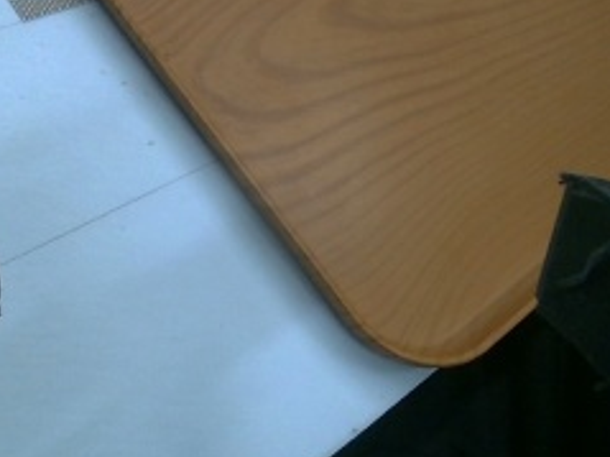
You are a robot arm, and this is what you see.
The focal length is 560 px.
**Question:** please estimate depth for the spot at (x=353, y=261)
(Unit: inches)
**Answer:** 8.0 inches

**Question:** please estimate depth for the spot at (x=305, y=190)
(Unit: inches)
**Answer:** 8.3 inches

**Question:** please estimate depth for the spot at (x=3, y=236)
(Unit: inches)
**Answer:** 6.7 inches

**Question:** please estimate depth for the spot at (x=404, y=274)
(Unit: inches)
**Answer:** 8.2 inches

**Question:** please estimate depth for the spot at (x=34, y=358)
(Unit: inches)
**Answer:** 6.1 inches

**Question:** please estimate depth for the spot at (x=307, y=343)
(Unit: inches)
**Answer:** 7.4 inches

